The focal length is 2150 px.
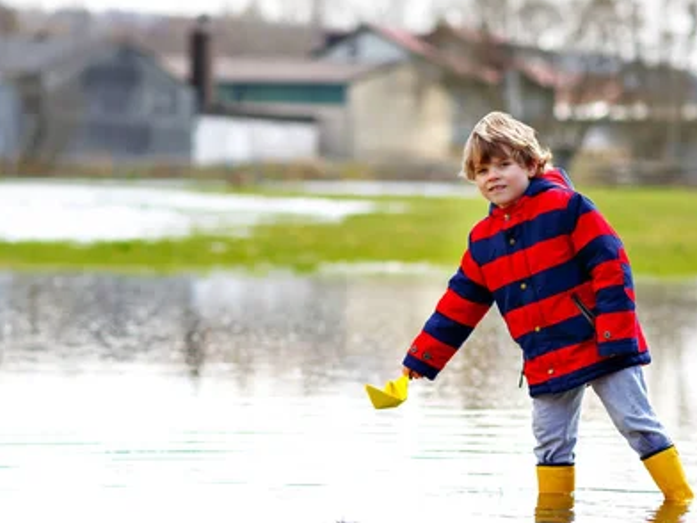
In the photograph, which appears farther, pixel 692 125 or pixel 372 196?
pixel 692 125

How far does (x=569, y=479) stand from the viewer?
7802 mm

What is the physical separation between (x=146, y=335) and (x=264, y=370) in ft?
8.37

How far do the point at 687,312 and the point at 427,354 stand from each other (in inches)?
460

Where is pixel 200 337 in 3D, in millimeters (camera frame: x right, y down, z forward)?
(-1033, 526, 14999)

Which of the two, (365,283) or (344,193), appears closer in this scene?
(365,283)

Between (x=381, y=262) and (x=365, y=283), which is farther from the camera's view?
(x=381, y=262)

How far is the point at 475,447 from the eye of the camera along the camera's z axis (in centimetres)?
941

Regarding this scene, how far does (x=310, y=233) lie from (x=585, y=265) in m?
23.5

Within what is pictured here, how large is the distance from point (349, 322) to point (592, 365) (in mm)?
9365

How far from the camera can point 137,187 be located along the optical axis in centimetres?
5552

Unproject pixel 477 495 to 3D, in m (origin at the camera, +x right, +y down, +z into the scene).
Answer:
(0.48, 0.86, 7.93)

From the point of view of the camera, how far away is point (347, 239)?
98.8 ft

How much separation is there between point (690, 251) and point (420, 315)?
39.3 feet

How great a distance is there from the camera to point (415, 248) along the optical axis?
1137 inches

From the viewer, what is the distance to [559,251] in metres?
7.42

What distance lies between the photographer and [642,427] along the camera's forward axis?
25.0 ft

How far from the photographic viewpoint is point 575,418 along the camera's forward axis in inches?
304

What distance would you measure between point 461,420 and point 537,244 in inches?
124

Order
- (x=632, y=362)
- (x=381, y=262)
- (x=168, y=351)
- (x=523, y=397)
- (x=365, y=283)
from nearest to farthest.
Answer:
(x=632, y=362) → (x=523, y=397) → (x=168, y=351) → (x=365, y=283) → (x=381, y=262)

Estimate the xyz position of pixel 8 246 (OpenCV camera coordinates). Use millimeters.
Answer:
(-4322, -191, 27407)

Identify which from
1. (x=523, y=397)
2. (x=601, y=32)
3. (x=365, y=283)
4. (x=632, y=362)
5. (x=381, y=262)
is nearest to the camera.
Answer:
(x=632, y=362)

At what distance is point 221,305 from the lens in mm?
18605
